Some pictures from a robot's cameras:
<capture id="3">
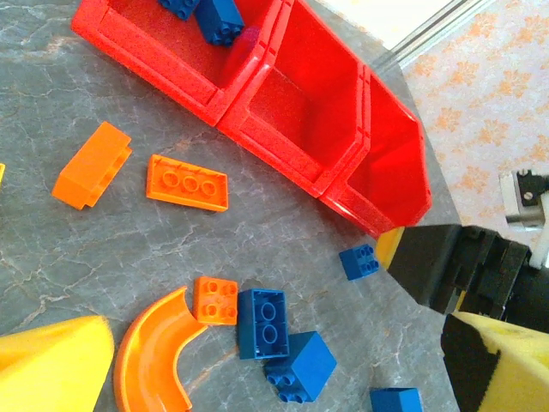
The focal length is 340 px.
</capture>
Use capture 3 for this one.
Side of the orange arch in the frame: left.
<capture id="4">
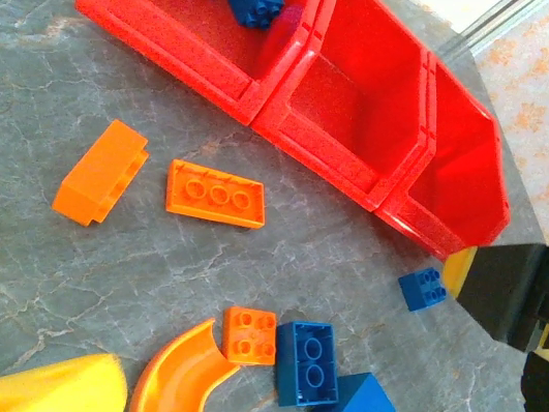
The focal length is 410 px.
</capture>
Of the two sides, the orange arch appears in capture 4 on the left.
